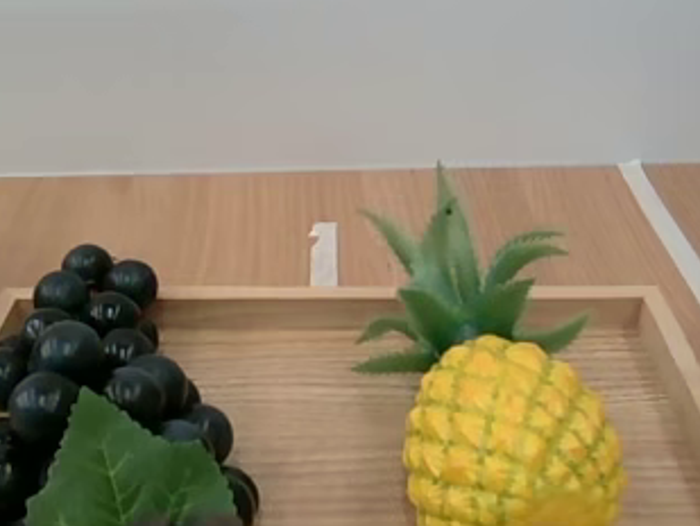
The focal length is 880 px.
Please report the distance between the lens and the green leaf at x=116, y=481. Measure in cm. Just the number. 21.4
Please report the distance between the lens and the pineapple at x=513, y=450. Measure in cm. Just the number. 21.6
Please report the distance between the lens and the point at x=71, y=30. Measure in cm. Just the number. 44.3
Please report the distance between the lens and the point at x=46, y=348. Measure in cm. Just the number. 24.8
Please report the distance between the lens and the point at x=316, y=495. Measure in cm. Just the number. 27.4
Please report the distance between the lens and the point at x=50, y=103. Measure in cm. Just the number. 46.4
